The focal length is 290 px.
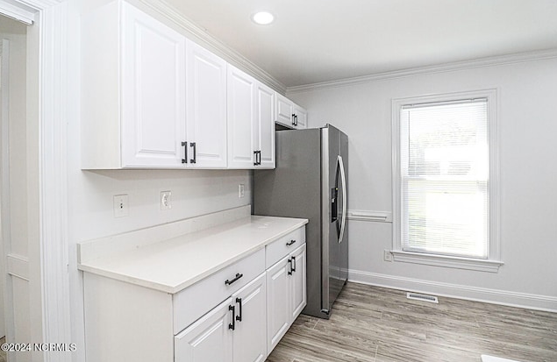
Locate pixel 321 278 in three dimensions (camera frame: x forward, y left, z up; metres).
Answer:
(2.66, -0.40, -0.91)

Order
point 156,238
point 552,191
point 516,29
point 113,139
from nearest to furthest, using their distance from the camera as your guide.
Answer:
point 113,139 → point 156,238 → point 516,29 → point 552,191

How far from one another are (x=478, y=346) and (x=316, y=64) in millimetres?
2878

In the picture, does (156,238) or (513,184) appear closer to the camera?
(156,238)

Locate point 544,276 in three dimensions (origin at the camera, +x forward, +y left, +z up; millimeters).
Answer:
(2781, -2593, -932)

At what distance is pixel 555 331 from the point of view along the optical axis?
240 cm

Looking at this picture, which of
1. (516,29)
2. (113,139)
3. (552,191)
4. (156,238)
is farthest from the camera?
(552,191)

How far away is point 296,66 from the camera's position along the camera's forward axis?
3062 mm

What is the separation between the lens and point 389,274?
3381 millimetres

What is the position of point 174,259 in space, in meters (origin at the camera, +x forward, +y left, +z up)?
(1.48, 0.54, -0.41)

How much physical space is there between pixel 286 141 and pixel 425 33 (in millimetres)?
1475

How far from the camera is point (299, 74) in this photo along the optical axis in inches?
130

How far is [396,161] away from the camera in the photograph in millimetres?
3308

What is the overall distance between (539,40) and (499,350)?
8.59 ft

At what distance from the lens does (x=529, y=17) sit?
2114mm

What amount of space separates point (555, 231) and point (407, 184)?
1.37 meters

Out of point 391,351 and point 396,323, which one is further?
point 396,323

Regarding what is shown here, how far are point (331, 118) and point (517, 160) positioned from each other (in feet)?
6.48

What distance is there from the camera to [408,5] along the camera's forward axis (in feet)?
6.43

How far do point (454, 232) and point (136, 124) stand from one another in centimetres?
323

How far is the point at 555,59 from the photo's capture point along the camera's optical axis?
270cm

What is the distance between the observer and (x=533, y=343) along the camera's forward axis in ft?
7.38
